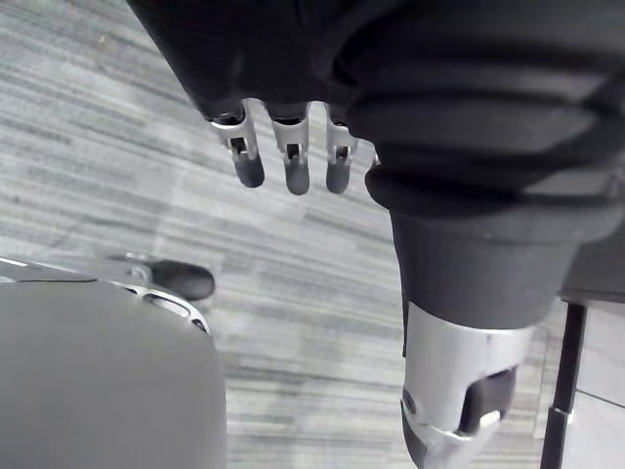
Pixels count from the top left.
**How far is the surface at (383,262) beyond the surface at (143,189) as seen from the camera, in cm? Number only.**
20.6

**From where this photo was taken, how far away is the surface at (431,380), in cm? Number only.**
8.5

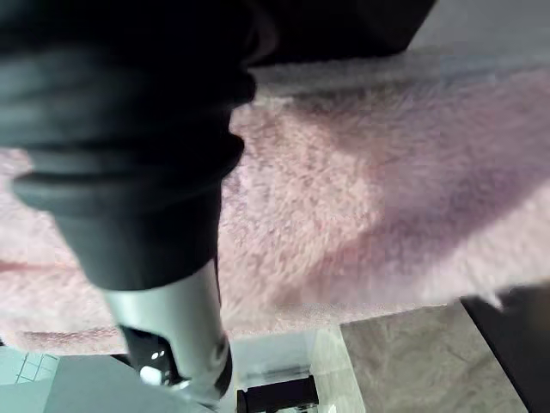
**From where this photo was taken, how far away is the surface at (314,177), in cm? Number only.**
9.3

